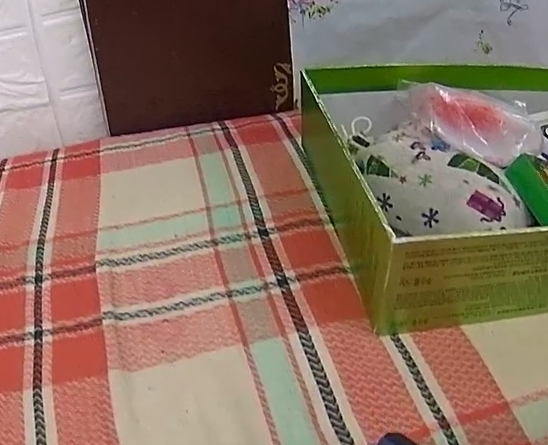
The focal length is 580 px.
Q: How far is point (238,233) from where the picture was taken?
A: Maybe 383 mm.
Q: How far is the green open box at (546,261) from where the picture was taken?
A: It's roughly 297 mm from the lens.
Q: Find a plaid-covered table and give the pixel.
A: (121,307)
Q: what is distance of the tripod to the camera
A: There isn't a tripod in this view.
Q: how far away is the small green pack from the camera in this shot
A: Roughly 325 mm.
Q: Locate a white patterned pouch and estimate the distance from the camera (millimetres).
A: (438,188), 340 mm
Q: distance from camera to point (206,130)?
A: Close to 509 mm.
